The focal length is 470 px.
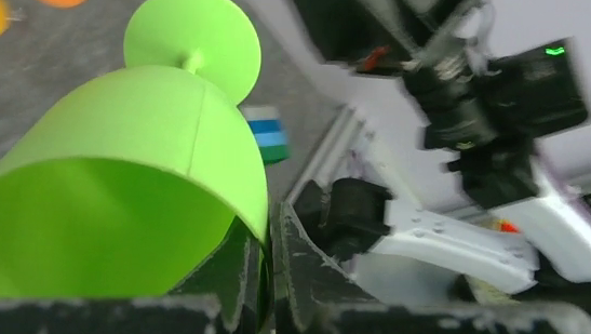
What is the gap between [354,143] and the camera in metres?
0.834

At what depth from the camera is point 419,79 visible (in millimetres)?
353

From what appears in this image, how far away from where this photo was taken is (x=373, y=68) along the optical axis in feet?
1.137

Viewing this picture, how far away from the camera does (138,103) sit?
4.69 inches

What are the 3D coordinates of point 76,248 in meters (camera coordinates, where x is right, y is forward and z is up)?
(-0.073, 0.152, -0.027)

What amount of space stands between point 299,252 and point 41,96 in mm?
457

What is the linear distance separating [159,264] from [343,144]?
655mm

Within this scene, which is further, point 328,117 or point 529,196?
point 328,117

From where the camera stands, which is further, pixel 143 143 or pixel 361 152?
pixel 361 152

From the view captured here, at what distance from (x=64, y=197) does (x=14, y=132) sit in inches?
13.58

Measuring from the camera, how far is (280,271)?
0.303 ft

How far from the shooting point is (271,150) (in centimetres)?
63.2

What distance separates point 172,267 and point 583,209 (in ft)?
1.563

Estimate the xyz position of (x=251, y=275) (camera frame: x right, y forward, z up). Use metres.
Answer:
(-0.008, 0.089, -0.020)

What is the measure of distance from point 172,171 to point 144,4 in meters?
0.172

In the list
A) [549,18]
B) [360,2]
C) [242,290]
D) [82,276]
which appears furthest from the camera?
[549,18]

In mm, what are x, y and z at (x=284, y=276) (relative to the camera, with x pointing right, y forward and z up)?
(-2, 88, -20)

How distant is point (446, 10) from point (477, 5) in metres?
0.021

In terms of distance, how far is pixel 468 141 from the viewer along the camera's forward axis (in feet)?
1.291

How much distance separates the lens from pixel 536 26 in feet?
2.151

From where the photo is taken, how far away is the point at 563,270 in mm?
536

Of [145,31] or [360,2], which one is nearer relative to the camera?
[145,31]

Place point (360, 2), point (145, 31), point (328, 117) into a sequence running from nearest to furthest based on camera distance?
point (145, 31) → point (360, 2) → point (328, 117)
